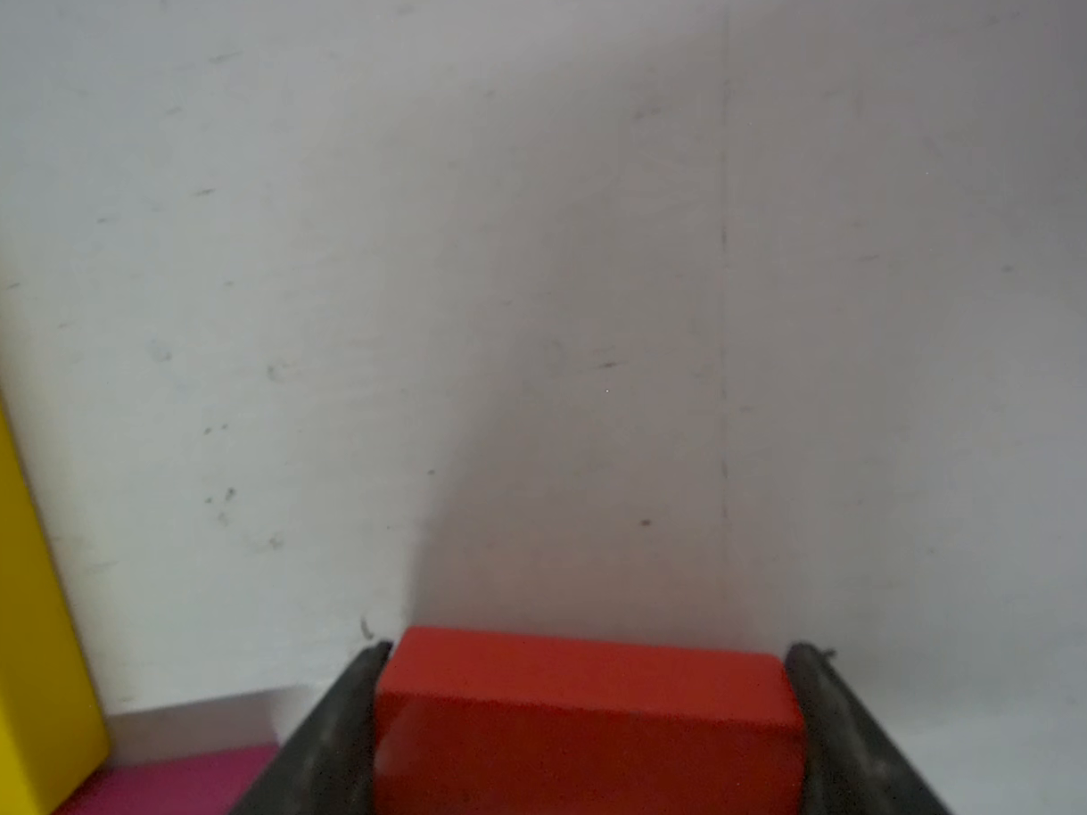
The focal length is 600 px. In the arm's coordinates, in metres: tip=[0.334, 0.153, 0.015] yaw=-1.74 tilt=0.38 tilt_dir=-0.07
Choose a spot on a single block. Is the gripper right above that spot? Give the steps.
Single block: pixel (588, 729)
Going straight down, the gripper lands at: (603, 684)
Error right in the image: about -0.002 m
Error up in the image: about 0.004 m
Image right, in the arm's axes = (cos(yaw), sin(yaw)) = (cos(-1.74), sin(-1.74)) = (-0.168, -0.986)
Image up, in the arm's axes = (-sin(yaw), cos(yaw)) = (0.986, -0.168)
Move = error right * image right + error up * image up = -0.002 * (-0.168, -0.986) + 0.004 * (0.986, -0.168) = (0.004, 0.001) m
New position = tip + move = (0.334, 0.153) + (0.004, 0.001) = (0.338, 0.154) m
Distance to move = sqrt(0.004^2 + 0.001^2) = 0.004 m
Lined up (within 0.02 m)? 0.004 < 0.02, so yes
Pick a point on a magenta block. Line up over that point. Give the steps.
Magenta block: pixel (133, 810)
Going straight down, the gripper lands at: (603, 684)
Error right in the image: about -0.076 m
Error up in the image: about -0.022 m
Image right, in the arm's axes = (cos(yaw), sin(yaw)) = (cos(-1.74), sin(-1.74)) = (-0.168, -0.986)
Image up, in the arm's axes = (-sin(yaw), cos(yaw)) = (0.986, -0.168)
Move = error right * image right + error up * image up = -0.076 * (-0.168, -0.986) + (-0.022) * (0.986, -0.168) = (-0.009, 0.079) m
New position = tip + move = (0.334, 0.153) + (-0.009, 0.079) = (0.325, 0.232) m
Distance to move = sqrt((-0.009)^2 + 0.079^2) = 0.080 m
Lined up before moving (within 0.02 m)? 0.080 >= 0.02, so no
